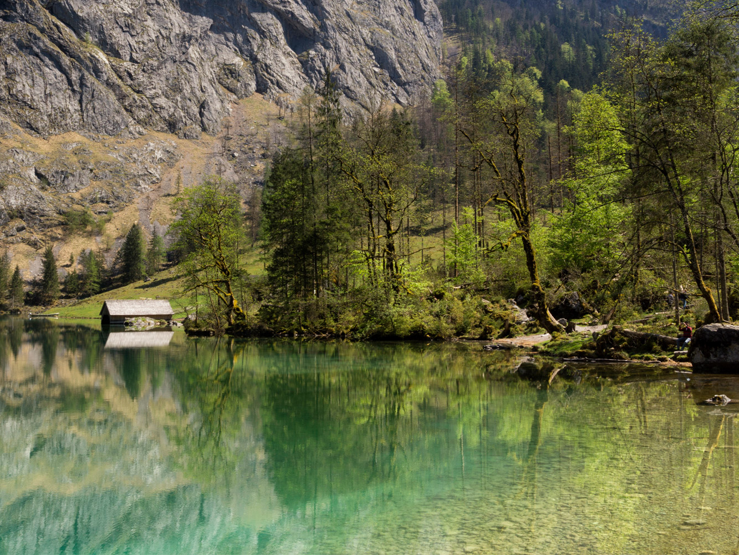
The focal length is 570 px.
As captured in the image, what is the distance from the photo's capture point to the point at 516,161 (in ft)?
92.5

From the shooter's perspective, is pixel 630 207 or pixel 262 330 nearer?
pixel 630 207

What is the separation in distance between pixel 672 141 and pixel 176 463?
60.5 ft

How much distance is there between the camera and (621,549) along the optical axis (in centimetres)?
593

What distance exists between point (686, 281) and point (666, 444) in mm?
21289

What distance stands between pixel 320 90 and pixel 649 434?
123 ft

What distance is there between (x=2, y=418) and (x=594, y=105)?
151ft

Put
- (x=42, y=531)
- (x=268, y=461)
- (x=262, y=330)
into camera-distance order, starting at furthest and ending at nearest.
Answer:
(x=262, y=330) > (x=268, y=461) > (x=42, y=531)

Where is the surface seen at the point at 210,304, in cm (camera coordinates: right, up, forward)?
(-1318, -222, 4637)

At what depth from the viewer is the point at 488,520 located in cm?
673

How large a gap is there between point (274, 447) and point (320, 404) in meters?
4.51

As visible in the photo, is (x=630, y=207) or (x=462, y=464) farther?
(x=630, y=207)

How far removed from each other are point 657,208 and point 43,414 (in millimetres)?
21293

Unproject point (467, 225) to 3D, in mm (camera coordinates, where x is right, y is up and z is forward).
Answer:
(8626, 4630, 51675)

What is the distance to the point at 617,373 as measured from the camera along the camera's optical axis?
19563 mm

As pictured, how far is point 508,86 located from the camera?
27.4 metres

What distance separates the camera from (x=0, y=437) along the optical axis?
37.0 feet

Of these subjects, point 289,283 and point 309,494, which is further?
point 289,283

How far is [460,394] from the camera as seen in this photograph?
16.0 metres

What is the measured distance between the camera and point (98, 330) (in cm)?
6171

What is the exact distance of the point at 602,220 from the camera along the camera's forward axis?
1418 inches

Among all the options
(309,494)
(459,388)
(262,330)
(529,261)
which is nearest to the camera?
(309,494)

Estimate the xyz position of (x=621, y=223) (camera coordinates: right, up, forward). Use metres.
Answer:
(13.31, 2.87, 31.28)
